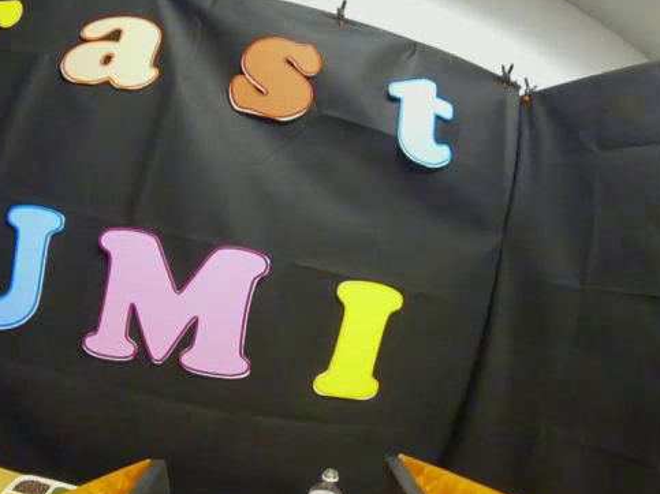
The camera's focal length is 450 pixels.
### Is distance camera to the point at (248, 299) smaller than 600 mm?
No

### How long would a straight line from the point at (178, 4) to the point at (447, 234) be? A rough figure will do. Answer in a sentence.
A straight line from the point at (178, 4) to the point at (447, 234) would be 980 mm long.

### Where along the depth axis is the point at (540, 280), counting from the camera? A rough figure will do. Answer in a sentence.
The z-distance from the camera to the point at (540, 280) is 1040 mm.

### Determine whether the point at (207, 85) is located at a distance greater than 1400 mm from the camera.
No

